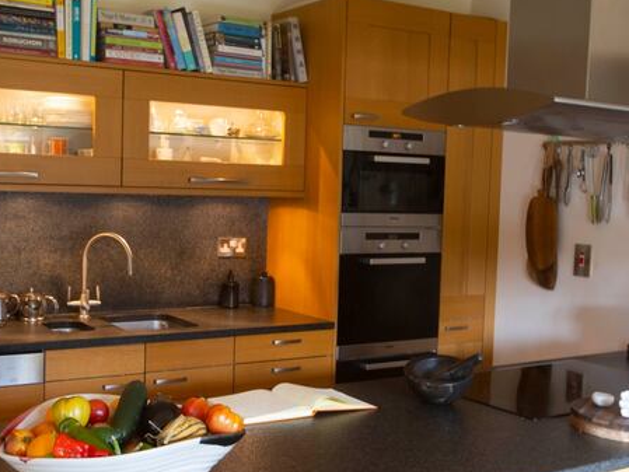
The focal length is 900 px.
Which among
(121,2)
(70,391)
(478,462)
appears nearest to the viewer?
(478,462)

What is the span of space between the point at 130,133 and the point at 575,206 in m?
2.02

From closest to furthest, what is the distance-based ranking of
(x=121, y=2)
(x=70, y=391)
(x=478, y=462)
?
(x=478, y=462), (x=70, y=391), (x=121, y=2)

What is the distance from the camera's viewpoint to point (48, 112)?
3623 mm

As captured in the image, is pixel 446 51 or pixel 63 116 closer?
pixel 63 116

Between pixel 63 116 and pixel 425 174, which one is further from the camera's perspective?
pixel 425 174

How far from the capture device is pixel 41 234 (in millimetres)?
3859

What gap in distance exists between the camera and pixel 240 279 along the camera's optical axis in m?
4.46

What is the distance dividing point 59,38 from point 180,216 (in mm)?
1053

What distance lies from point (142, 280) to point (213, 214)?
48 centimetres

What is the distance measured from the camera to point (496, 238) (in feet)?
15.2

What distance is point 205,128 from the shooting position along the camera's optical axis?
402 centimetres

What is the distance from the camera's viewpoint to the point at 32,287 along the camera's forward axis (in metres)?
3.84

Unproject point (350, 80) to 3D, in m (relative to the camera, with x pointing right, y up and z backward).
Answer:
(0.16, 0.70, -4.04)

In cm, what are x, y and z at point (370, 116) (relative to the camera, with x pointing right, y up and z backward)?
(25, 54, -411)

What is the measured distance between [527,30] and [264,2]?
2.00 metres

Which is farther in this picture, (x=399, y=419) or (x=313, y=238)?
(x=313, y=238)

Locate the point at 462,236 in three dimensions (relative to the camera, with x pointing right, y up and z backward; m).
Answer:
(0.74, 0.00, -4.52)

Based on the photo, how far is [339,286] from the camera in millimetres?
4077

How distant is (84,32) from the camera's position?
11.8 ft

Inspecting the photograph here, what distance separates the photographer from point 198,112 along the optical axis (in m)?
3.99

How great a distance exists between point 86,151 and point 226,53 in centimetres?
77

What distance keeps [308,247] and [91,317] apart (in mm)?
1050
